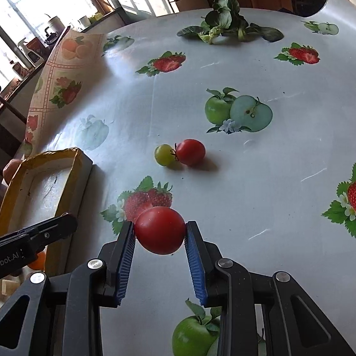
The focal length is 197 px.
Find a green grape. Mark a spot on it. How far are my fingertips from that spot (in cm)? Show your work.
Where the fingertips would meet: at (160, 230), depth ≈ 12.9 cm
Green grape: at (164, 154), depth ≈ 23.3 cm
Forward = object depth − fingertip depth = 23.3 − 12.9 = 10.4 cm
Right of the fingertips ≈ 0.6 cm
Down from the fingertips ≈ -6.2 cm
Distance = √(forward² + right² + down²) = √(10.4² + 0.6² + (-6.2)²) = 12.1 cm
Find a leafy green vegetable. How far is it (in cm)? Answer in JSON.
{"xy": [223, 20], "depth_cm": 29.2}
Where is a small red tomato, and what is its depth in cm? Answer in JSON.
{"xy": [190, 152], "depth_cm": 21.3}
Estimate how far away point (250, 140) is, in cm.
21.1
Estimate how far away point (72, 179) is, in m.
0.254
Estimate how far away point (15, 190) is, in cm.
32.3
